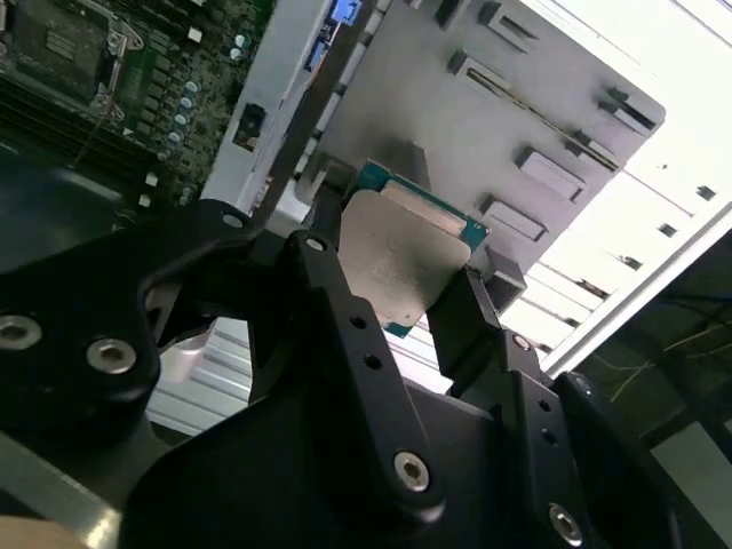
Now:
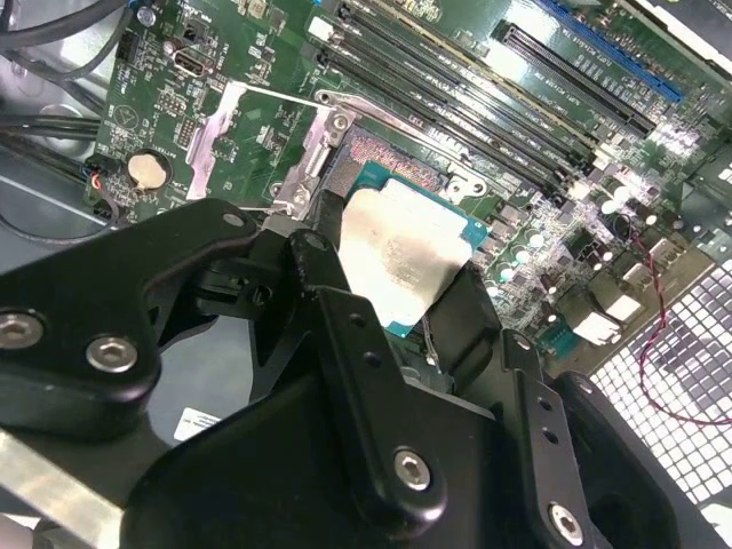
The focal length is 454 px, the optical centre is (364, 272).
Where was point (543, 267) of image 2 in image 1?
[217, 117]
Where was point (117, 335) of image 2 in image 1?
on the gripper
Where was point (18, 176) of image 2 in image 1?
out of view
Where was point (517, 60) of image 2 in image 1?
out of view
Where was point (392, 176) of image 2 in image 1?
moved
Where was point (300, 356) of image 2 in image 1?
on the gripper
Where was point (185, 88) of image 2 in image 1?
out of view
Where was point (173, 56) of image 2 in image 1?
out of view
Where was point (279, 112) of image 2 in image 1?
out of view
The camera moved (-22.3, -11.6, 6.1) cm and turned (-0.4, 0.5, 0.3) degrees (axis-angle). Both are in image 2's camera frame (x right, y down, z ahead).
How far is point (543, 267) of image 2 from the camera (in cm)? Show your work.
In image 1: (217, 117)
Lens distortion: small
With the camera's turn undone = (217, 117) rotated by (0.4, -0.5, -0.3) degrees = (211, 114)
Parallax in x = 211 - 543 = -332 px
Pixels from centre = 211 - 364 = -153 px
Depth = (focal length · move right - pixels from centre · move ahead) / parallax = (454 · (-22.3) - (-153) · 6.1) / (-332) = (-10124.2 - (-933.3)) / (-332) = -9190.9 / (-332) = 27.7 cm
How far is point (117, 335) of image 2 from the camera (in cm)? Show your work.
In image 1: it moves with the camera, so can't triangulate
Depth by eye ≈ 6.3 cm
